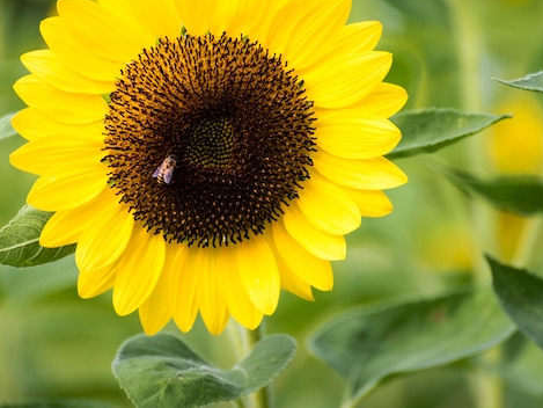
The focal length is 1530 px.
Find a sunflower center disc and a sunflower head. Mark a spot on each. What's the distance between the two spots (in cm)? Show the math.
Sunflower center disc: pixel (207, 139), depth ≈ 56.7 cm
Sunflower head: pixel (205, 135), depth ≈ 56.7 cm
Offset in the image plane ≈ 0.2 cm
Depth offset = 56.7 − 56.7 = 0.0 cm
Distance = √(offset in the image plane² + depth offset²) = √(0.2² + 0.0²) = 0.2 cm
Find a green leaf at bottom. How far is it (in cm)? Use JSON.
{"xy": [409, 336], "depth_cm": 61.7}
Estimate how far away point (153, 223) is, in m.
0.555
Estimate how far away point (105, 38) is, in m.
0.543
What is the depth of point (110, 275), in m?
0.549
